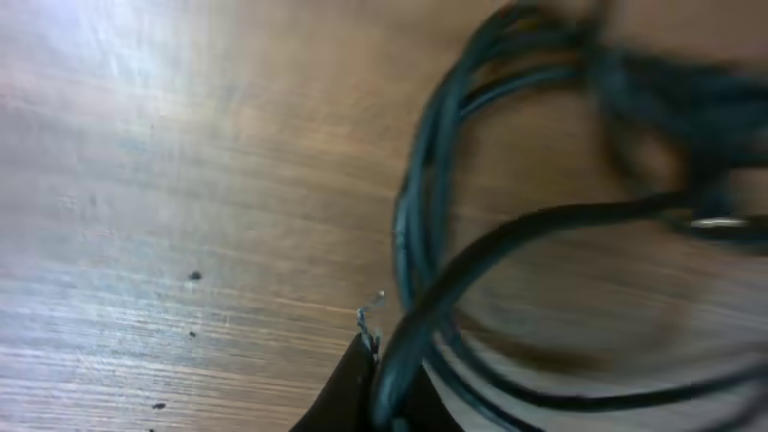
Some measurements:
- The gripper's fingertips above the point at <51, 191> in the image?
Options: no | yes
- no
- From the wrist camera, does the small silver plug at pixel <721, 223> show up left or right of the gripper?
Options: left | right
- right
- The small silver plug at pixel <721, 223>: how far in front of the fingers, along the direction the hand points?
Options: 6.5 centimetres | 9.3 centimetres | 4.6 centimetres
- 6.5 centimetres
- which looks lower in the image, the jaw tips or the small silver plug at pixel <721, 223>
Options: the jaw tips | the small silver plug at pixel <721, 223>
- the jaw tips
